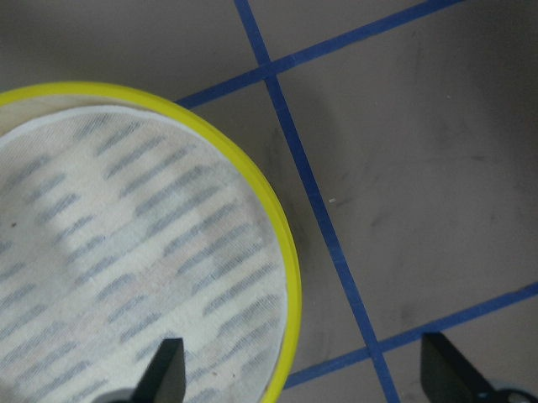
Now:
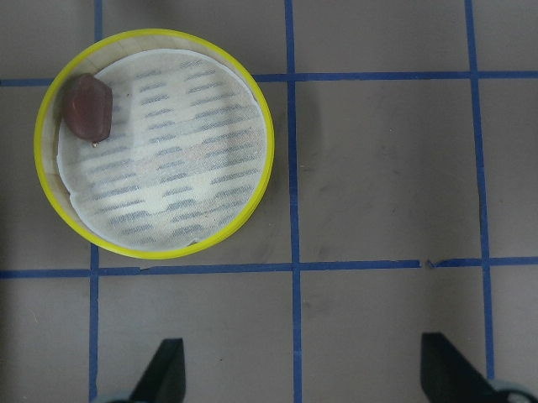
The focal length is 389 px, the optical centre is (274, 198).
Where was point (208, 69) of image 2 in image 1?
[126, 125]
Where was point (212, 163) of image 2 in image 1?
[193, 282]
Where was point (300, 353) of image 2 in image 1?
out of view
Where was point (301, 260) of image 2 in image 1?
[378, 338]
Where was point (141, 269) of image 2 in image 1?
out of view
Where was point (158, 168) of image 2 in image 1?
[108, 323]
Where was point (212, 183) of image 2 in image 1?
[206, 315]
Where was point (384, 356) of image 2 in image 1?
out of view
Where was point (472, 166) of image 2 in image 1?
out of view
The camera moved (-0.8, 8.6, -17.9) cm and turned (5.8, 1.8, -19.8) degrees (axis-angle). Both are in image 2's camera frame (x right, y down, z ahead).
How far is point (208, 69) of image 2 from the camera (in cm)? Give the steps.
In image 1: (126, 125)
Lens distortion: small
Without the rotation = (126, 125) rotated by (-5.8, -1.8, 19.8) degrees = (142, 117)
Disparity in x = 142 - 208 = -66 px
Pixels from centre = 142 - 274 = -132 px
Depth = (focal length * move right - pixels from centre * move ahead) / disparity = (389 * (-0.8) - (-132) * (-17.9)) / (-66) = (-311.2 - 2362.8) / (-66) = -2674 / (-66) = 40.5 cm
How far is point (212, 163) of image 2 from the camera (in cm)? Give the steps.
In image 1: (193, 282)
Lens distortion: small
Without the rotation = (193, 282) rotated by (-5.8, -1.8, 19.8) degrees = (147, 288)
Disparity in y = 288 - 163 = 125 px
Pixels from centre = 288 - 198 = 90 px
Depth = (focal length * move down - pixels from centre * move ahead) / disparity = (389 * 8.6 - 90 * (-17.9)) / 125 = (3345.4 - (-1611)) / 125 = 4956.4 / 125 = 39.7 cm
